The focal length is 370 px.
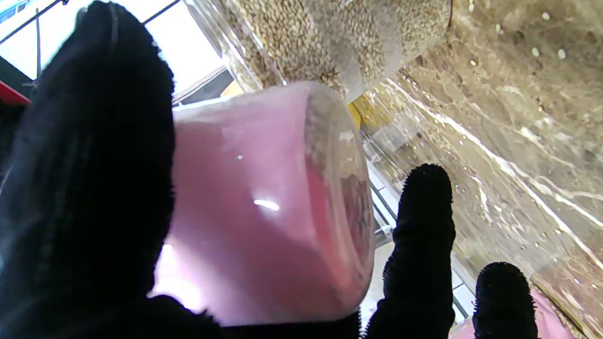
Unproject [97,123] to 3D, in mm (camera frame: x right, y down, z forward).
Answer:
(-35, -8, 62)

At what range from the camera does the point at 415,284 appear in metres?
0.125

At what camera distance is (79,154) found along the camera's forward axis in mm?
60

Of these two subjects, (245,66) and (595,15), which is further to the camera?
(245,66)

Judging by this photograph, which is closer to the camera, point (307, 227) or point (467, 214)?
point (307, 227)

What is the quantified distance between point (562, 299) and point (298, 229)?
0.768 feet

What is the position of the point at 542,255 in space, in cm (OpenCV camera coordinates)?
(14.3, 5.1, 22.0)

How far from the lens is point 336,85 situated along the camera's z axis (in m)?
0.146

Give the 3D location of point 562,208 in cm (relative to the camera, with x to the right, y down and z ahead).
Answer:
(11.9, 1.8, 17.0)

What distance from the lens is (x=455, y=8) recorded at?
0.493 ft

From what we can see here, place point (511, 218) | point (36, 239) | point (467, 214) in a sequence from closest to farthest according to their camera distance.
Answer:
1. point (36, 239)
2. point (511, 218)
3. point (467, 214)

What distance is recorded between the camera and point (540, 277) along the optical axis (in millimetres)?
246

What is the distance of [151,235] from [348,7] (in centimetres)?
10.6

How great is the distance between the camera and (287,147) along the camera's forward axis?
0.288 feet

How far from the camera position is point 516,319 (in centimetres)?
13.2

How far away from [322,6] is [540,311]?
25.3cm

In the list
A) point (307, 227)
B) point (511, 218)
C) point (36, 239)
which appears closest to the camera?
point (36, 239)

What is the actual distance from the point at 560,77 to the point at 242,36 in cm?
10.7

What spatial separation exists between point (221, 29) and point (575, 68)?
0.376 feet

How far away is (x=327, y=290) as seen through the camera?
9.1cm

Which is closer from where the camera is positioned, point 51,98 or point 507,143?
point 51,98

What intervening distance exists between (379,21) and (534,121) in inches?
2.92

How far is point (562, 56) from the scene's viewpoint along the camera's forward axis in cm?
11.7
